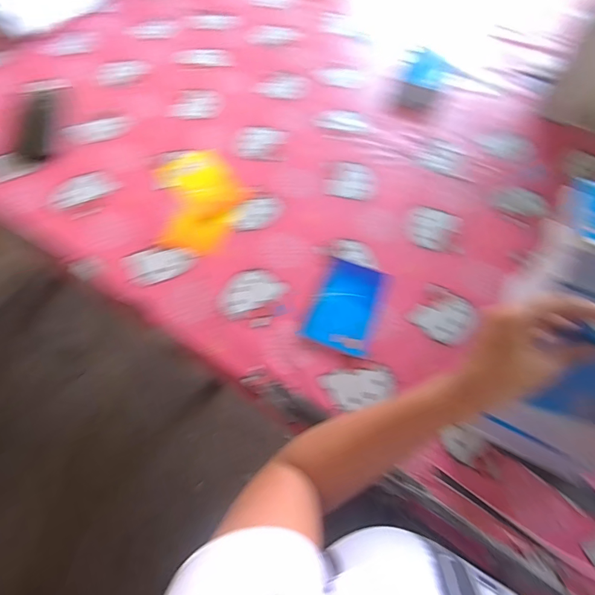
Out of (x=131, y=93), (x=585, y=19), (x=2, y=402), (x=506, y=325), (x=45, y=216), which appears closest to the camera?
(x=506, y=325)

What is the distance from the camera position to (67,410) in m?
1.414

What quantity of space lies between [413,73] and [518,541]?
2.540 feet

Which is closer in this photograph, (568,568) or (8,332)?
(568,568)

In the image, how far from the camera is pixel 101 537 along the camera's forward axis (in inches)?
52.99

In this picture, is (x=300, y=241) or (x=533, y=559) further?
(x=300, y=241)

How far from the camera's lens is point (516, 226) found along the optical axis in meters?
0.572

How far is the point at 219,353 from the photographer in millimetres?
475

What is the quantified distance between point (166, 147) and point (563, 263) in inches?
23.39

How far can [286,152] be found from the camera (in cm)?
63.6

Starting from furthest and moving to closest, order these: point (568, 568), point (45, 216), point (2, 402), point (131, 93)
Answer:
point (2, 402)
point (131, 93)
point (45, 216)
point (568, 568)

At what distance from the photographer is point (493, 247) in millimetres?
563

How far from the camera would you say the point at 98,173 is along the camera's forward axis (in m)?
0.606

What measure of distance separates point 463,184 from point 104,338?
1343 millimetres

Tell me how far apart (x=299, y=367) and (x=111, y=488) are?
1.301 metres

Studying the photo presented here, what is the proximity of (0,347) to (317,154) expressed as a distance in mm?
1391

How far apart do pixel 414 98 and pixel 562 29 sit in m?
0.506

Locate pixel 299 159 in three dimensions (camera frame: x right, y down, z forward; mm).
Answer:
(3, -228, 628)

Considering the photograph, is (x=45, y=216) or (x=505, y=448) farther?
(x=45, y=216)

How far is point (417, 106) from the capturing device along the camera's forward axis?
697 millimetres

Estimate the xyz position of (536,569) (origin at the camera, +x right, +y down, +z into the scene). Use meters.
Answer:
(0.241, 0.274, 0.382)

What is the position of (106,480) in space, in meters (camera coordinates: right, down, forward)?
(-0.701, 0.672, 1.393)

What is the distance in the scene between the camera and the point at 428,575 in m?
0.232
